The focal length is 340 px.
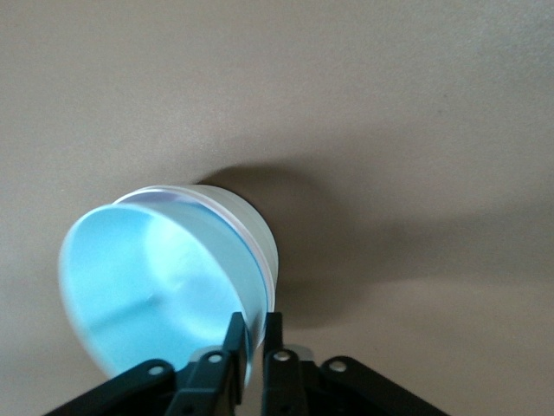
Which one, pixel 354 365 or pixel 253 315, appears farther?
pixel 253 315

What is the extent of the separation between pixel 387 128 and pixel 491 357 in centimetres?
15.1

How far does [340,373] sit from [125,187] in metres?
0.196

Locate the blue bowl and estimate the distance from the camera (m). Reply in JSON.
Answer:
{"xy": [147, 286], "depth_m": 0.195}

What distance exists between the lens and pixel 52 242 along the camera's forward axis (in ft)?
0.893

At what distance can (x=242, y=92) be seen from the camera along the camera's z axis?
19.5cm

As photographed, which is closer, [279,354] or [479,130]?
[279,354]

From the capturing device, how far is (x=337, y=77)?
0.587ft

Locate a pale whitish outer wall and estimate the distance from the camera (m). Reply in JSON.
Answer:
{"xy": [251, 230], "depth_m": 0.167}

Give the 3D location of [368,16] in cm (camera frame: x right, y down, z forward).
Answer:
(4.5, -9.7, 16.7)

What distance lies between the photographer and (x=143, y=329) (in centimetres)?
18.5

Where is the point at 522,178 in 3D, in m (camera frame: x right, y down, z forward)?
(0.123, -0.016, 0.168)

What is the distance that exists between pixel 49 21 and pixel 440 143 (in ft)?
0.838

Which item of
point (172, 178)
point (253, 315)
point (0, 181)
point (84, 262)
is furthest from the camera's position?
point (0, 181)

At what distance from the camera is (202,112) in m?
0.206

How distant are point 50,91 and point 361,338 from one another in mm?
273

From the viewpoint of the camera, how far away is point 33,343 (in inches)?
12.29

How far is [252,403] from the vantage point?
25.3cm

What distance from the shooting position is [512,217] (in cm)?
17.4
